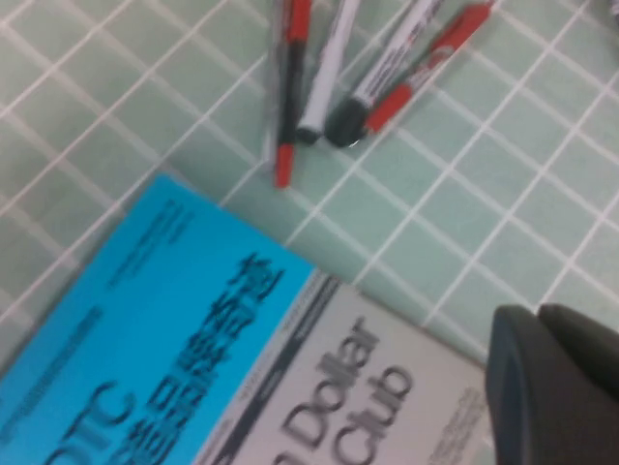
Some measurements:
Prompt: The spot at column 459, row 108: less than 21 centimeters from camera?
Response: nope

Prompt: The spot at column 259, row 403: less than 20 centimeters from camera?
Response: yep

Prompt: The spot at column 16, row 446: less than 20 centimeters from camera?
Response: nope

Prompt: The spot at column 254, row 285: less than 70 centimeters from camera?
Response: yep

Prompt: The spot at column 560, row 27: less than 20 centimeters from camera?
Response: nope

